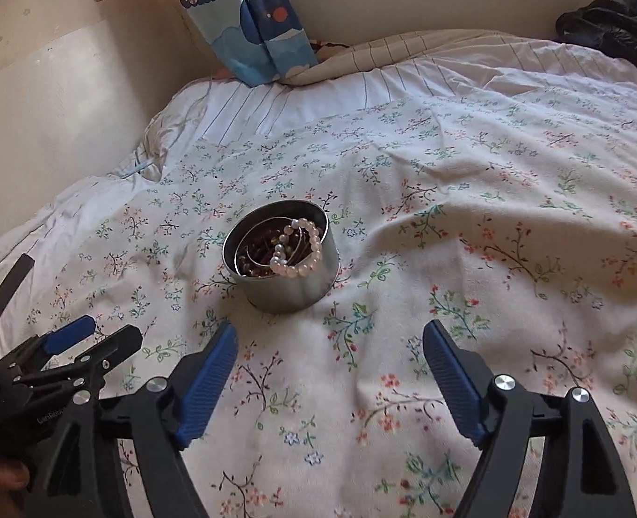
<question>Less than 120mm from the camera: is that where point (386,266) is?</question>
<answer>Nope.</answer>
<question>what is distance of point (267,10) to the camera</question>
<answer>686mm.</answer>
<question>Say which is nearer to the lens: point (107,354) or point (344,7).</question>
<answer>Point (107,354).</answer>
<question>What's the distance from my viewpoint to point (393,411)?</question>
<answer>138mm.</answer>
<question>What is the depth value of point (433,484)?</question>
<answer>100mm.</answer>
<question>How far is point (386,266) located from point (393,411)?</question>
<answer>121mm.</answer>
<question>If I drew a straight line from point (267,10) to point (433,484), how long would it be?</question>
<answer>1135mm.</answer>
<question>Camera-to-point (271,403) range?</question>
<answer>176mm.</answer>
